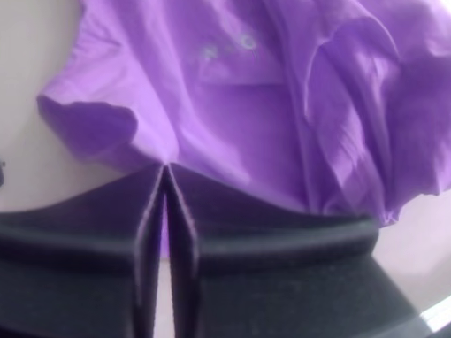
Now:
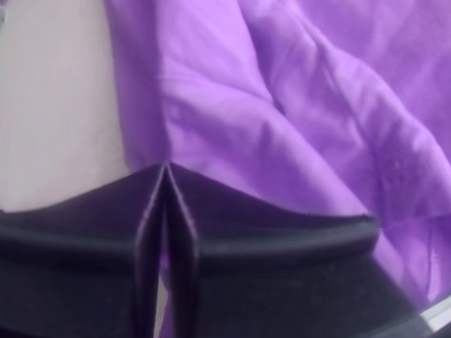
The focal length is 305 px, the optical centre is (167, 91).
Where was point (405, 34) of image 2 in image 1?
out of view
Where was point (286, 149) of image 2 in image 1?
[294, 0]
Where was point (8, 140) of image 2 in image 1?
[5, 82]
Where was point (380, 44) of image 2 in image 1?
out of view
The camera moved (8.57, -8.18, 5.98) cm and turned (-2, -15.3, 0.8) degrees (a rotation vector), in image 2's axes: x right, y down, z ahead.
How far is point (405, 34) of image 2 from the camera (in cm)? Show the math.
Same point in image 1: out of view, so can't triangulate
Estimated depth ~ 8.7 cm
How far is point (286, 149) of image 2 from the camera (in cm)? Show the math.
Same point in image 1: (294, 0)
Lens distortion: too large to triangulate
Estimated depth ~ 8.5 cm
